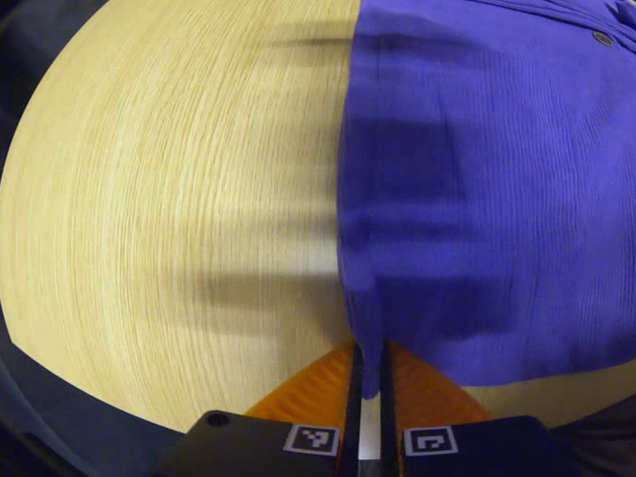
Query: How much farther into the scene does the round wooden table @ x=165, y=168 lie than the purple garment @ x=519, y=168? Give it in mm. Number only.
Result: 32
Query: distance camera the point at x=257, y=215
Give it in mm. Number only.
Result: 152
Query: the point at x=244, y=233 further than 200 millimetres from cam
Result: Nope
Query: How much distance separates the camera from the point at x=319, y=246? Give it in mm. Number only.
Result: 147
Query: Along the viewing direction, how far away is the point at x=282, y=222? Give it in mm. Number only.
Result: 150
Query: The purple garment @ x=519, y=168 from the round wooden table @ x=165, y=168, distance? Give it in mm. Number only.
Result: 204
